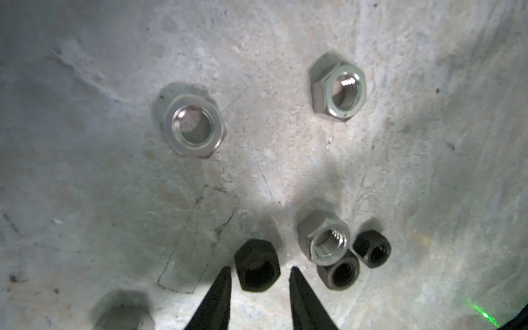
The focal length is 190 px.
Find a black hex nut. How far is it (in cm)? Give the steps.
Position in the image: (257, 265)
Opposite edges: (236, 270), (278, 260)
Size in the image = sqrt((278 - 236)**2 + (270 - 260)**2) = 43 px
True size ~ 2.0 cm
Distance = focal length * true size / size in the image = 190 * 2.0 / 43 = 8.8 cm
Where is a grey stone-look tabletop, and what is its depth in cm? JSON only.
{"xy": [85, 186], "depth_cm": 7.3}
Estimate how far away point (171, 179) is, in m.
0.081
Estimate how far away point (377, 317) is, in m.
0.137
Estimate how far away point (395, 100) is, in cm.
9.9
